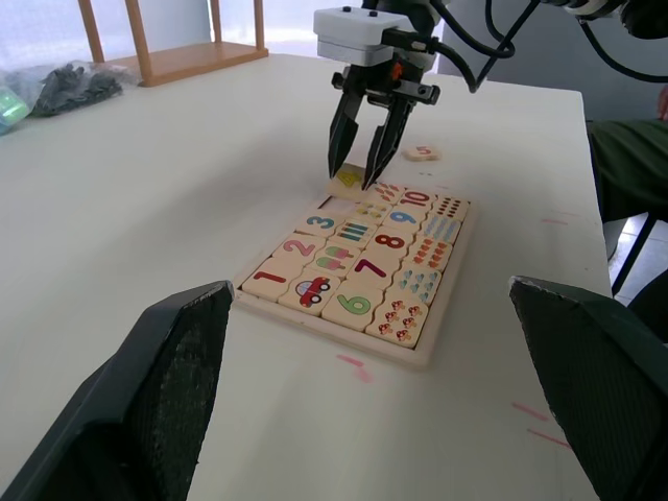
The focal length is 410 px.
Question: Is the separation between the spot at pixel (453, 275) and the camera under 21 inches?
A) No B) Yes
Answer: B

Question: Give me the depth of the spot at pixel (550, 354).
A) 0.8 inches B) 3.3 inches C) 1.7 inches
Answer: B

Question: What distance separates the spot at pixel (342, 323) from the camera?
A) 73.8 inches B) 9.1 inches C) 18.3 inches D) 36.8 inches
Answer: B

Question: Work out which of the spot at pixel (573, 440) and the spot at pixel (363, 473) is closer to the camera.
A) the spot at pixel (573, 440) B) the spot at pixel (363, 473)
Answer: A

